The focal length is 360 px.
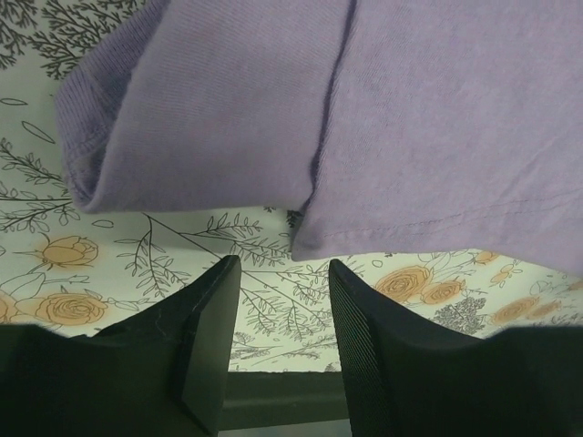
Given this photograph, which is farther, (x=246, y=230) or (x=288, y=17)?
(x=246, y=230)

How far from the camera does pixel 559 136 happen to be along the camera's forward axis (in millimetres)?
149

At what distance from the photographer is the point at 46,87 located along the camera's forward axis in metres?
0.093

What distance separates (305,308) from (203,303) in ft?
0.401

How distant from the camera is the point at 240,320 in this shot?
20.0 cm

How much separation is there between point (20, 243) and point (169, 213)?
5.4 centimetres

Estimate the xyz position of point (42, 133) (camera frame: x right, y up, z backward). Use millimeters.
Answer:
(-69, 25, -101)

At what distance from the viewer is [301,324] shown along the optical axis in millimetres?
221

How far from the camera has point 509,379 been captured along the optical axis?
3.3 cm

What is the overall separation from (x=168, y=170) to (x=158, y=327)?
0.041 m

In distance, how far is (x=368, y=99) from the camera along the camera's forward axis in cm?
10.7

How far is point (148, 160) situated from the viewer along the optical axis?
0.290 feet

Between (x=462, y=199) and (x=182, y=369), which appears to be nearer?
(x=182, y=369)

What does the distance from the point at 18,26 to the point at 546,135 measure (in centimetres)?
18.2

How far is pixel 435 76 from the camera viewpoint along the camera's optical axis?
0.360ft

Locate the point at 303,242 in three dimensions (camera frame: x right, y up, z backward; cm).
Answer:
(0.8, -0.9, -15.0)

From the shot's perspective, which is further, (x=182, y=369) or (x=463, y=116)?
(x=463, y=116)
